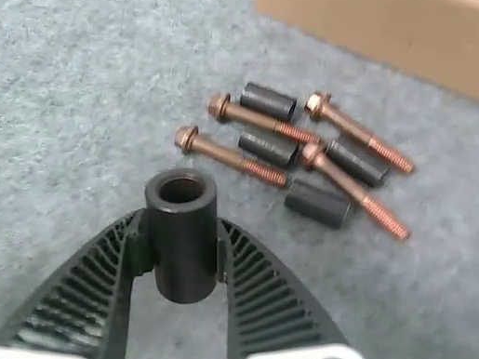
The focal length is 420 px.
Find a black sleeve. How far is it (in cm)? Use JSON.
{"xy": [180, 214], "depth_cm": 11.3}
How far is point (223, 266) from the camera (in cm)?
11.9
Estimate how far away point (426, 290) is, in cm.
22.3
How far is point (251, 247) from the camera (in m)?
0.115
